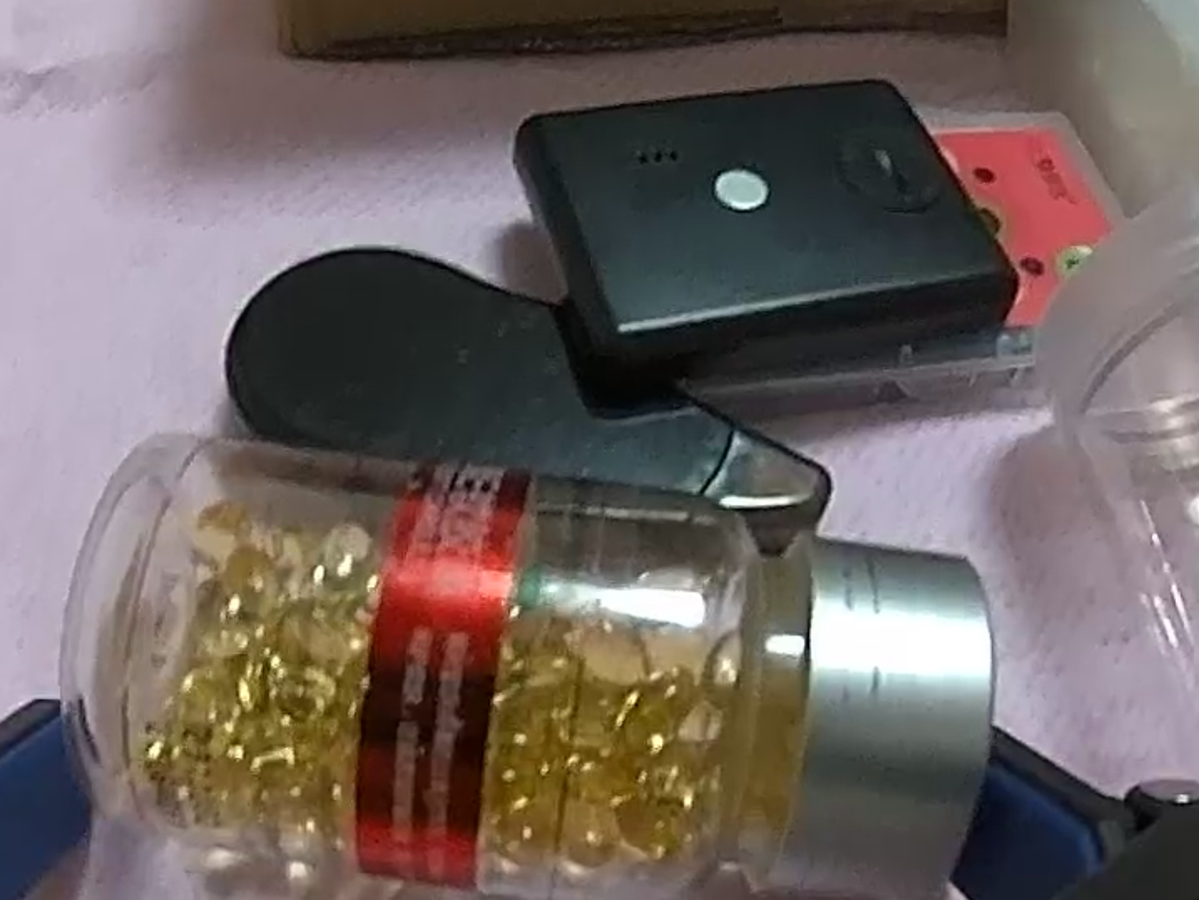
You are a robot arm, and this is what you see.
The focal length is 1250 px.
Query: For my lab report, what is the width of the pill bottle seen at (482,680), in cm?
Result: It measures about 4.3 cm.
